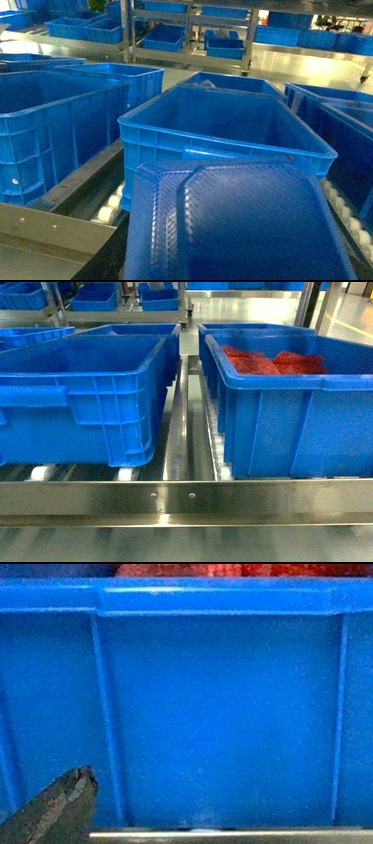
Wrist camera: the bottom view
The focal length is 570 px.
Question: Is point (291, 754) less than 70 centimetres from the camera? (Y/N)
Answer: Y

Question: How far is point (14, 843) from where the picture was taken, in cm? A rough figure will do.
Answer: 8 centimetres

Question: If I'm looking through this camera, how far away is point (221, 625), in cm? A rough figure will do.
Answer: 29 centimetres

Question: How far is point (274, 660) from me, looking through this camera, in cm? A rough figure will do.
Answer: 30 centimetres

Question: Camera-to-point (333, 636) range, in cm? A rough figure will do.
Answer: 29 centimetres

